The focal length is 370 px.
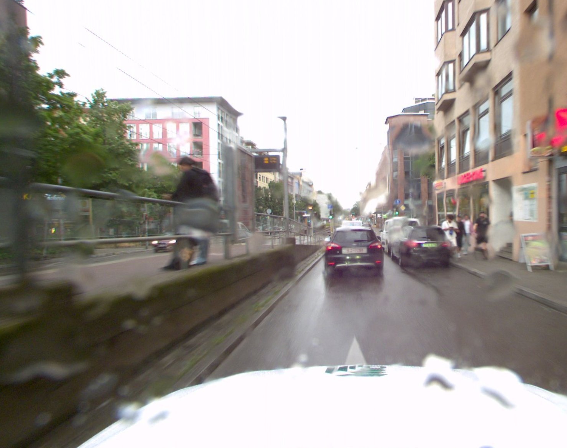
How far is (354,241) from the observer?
1046cm

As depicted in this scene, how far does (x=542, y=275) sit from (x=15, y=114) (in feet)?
32.5

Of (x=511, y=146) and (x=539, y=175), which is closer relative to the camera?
(x=539, y=175)

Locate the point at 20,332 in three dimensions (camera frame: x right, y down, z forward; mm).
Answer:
(-1545, 648, 2598)

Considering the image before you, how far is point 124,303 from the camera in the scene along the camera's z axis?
11.9 ft

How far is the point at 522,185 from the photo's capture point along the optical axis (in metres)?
10.9

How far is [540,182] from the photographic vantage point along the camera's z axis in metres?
9.69

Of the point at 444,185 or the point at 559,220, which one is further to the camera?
the point at 444,185

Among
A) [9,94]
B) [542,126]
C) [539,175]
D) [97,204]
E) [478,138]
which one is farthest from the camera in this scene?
[97,204]

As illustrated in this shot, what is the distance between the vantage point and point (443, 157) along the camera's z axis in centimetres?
2252

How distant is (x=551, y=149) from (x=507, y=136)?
381 centimetres

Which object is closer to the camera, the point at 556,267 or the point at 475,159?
the point at 556,267

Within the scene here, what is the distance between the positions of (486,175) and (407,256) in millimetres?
5469

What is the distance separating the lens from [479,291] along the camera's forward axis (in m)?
7.70

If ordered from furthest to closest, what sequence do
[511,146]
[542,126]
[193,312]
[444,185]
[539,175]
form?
[444,185] > [511,146] > [539,175] > [542,126] > [193,312]

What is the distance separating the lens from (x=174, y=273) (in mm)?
5232

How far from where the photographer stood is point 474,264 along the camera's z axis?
452 inches

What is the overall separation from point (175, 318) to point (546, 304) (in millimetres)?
6146

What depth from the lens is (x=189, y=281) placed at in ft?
15.9

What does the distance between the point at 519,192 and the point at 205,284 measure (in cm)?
1068

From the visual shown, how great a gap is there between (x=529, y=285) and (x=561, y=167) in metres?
3.75

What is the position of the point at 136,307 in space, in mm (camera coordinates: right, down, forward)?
(-1326, 779, 3824)

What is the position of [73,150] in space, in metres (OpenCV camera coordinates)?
(-10.16, -3.62, 20.95)
